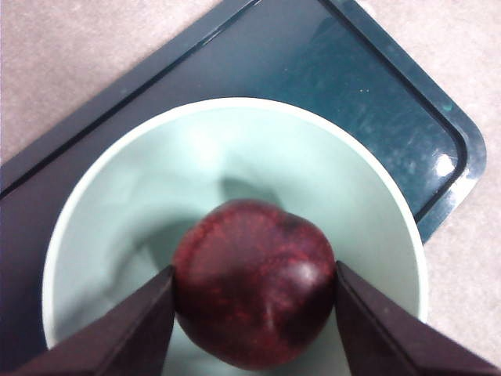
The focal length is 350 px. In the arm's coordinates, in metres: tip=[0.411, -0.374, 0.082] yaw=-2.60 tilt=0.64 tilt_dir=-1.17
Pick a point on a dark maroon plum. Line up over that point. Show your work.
Dark maroon plum: pixel (255, 306)
Spot straight below the gripper: (259, 273)
Gap right in the image ~ -0.003 m
Gap up in the image ~ -0.010 m
Image right, in the arm's axes = (cos(yaw), sin(yaw)) = (cos(-2.60), sin(-2.60)) = (-0.857, -0.516)
Image up, in the arm's axes = (-sin(yaw), cos(yaw)) = (0.516, -0.857)
Move = gap right * image right + gap up * image up = -0.003 * (-0.857, -0.516) + (-0.010) * (0.516, -0.857) = (-0.003, 0.010) m
Goal = tip + move = (0.411, -0.374) + (-0.003, 0.010) = (0.408, -0.364) m
Distance to move = sqrt((-0.003)**2 + 0.010**2) = 0.010 m
Lined up to begin with (within 0.02 m)? 0.010 < 0.02, so yes
